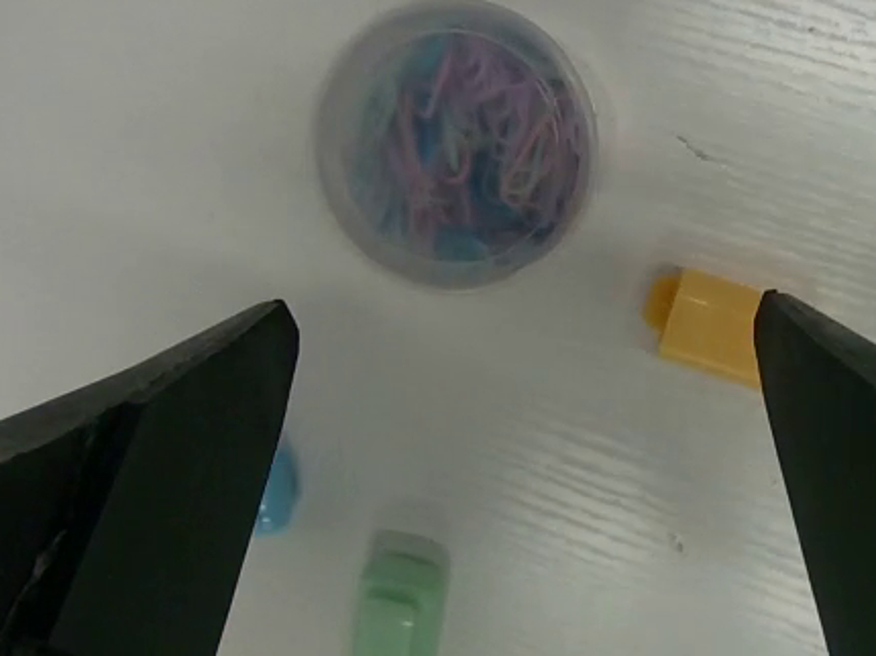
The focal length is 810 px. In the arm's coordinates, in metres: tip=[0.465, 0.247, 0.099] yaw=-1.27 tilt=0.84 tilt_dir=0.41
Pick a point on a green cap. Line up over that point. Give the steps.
Green cap: pixel (396, 612)
Where the gripper would land: (561, 272)
Error right in the image ≈ -0.045 m
Error up in the image ≈ -0.091 m
Image right, in the arm's axes = (cos(yaw), sin(yaw)) = (cos(-1.27), sin(-1.27)) = (0.296, -0.955)
Image up, in the arm's axes = (-sin(yaw), cos(yaw)) = (0.955, 0.296)
Move = error right · image right + error up · image up = -0.045 · (0.296, -0.955) + (-0.091) · (0.955, 0.296) = (-0.100, 0.016) m
Goal = tip + move = (0.465, 0.247) + (-0.100, 0.016) = (0.365, 0.263) m
Length of the move = √((-0.100)² + 0.016²) = 0.101 m
Lined up before moving (within 0.02 m)? 0.101 ≥ 0.02, so no
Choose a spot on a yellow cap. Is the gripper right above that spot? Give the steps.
Yellow cap: pixel (712, 322)
Where the gripper would land: (561, 272)
Error right in the image ≈ 0.038 m
Error up in the image ≈ -0.010 m
Image right, in the arm's axes = (cos(yaw), sin(yaw)) = (cos(-1.27), sin(-1.27)) = (0.296, -0.955)
Image up, in the arm's axes = (-sin(yaw), cos(yaw)) = (0.955, 0.296)
Move = error right · image right + error up · image up = 0.038 · (0.296, -0.955) + (-0.010) · (0.955, 0.296) = (0.002, -0.039) m
Goal = tip + move = (0.465, 0.247) + (0.002, -0.039) = (0.467, 0.208) m
Length of the move = √(0.002² + (-0.039)²) = 0.039 m
Lined up (within 0.02 m)? 0.039 ≥ 0.02, so no
